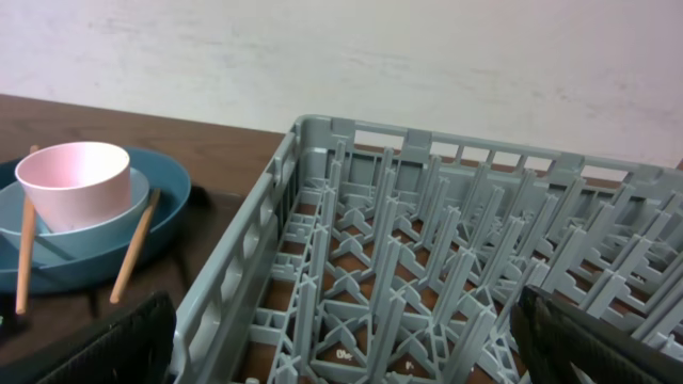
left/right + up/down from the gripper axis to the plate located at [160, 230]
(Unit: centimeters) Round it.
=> left: 15, then down: 8
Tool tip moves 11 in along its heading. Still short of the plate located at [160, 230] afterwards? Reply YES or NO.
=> NO
